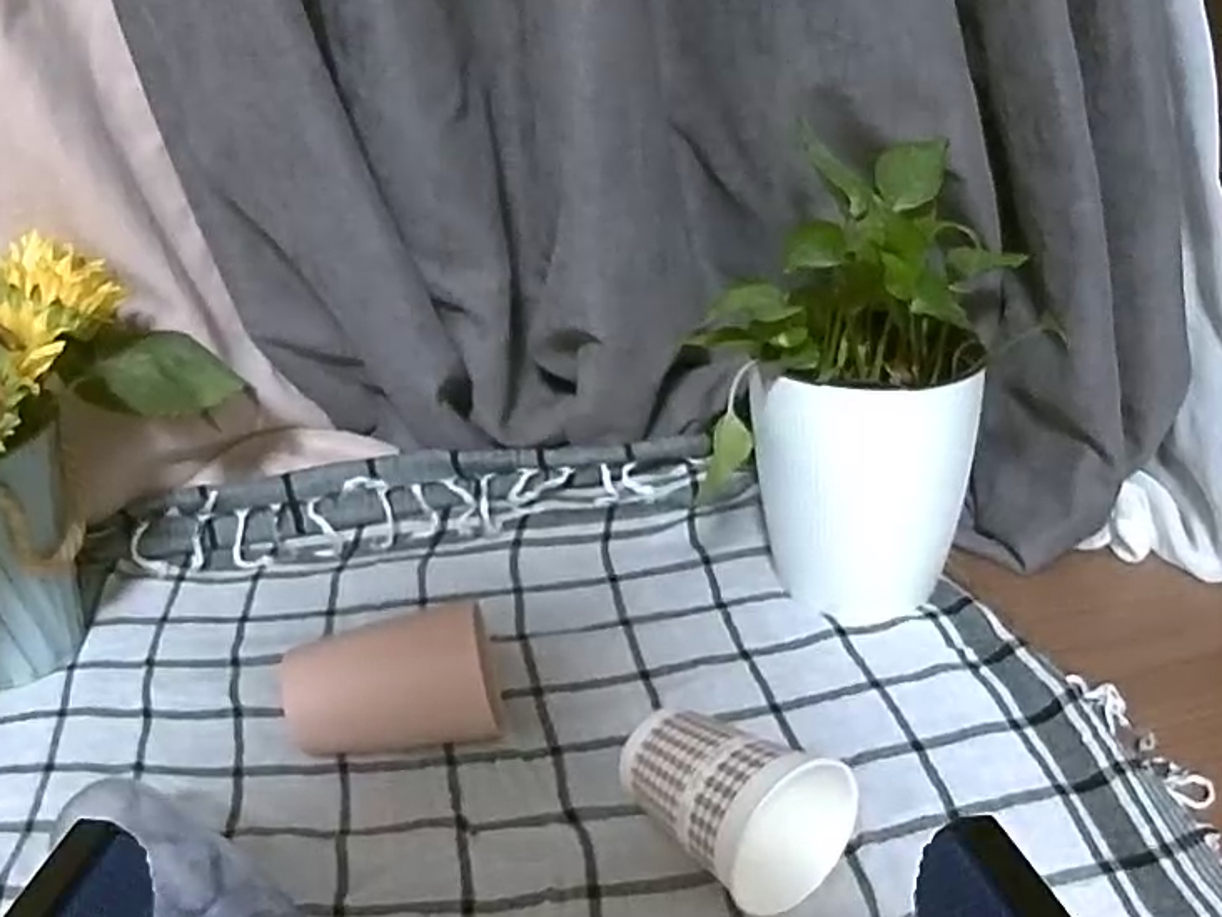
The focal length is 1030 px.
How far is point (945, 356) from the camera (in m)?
0.559
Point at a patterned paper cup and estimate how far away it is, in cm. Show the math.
Location: (740, 805)
Opposite edges: (685, 849), (788, 749)
Apparent span = sqrt((788 - 685)^2 + (849 - 749)^2) = 144 px
Physical span: about 6.1 cm
Depth = focal length * physical span / apparent span = 1030 * 6.1 / 144 = 43.6 cm
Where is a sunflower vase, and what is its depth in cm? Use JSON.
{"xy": [2, 593], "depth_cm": 59.1}
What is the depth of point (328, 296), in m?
0.672
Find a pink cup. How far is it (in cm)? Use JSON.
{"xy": [389, 680], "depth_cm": 51.5}
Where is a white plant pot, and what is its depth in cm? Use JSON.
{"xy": [870, 485], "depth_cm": 55.2}
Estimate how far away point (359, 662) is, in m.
0.522
